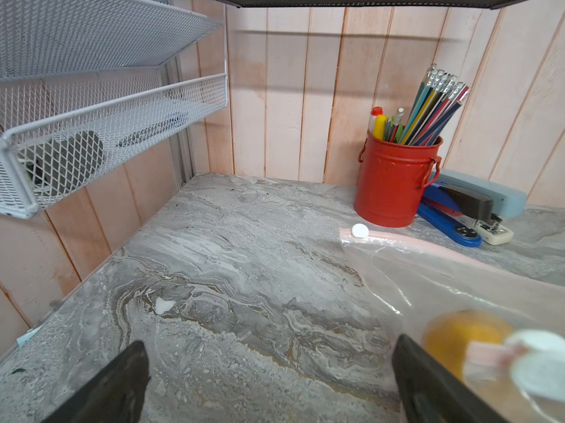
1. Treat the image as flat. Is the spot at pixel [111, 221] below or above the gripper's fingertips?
above
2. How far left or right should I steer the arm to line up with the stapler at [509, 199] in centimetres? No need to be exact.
right by 29 centimetres
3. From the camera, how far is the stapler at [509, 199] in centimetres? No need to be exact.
30 centimetres
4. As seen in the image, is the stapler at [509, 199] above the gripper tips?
yes
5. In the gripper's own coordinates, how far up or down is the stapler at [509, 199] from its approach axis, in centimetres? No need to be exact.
down by 4 centimetres
